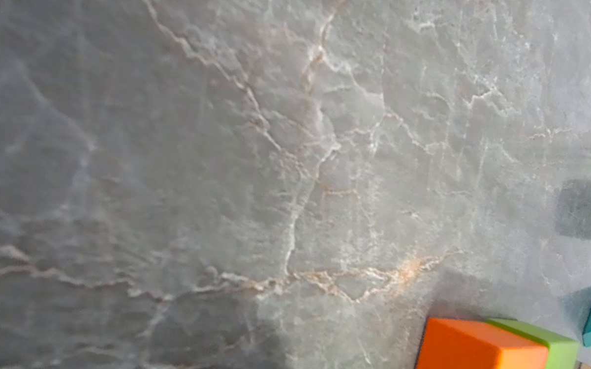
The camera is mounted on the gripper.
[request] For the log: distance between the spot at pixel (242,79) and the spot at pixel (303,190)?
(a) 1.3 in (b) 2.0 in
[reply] a
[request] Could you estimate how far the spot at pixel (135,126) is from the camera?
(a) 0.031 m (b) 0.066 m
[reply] b
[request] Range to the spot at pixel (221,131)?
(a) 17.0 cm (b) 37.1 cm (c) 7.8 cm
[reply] c
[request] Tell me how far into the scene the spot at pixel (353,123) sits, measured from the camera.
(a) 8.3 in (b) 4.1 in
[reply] b
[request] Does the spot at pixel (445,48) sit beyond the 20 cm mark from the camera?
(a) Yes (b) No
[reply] b
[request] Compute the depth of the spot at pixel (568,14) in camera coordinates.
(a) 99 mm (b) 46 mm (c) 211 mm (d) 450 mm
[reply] c
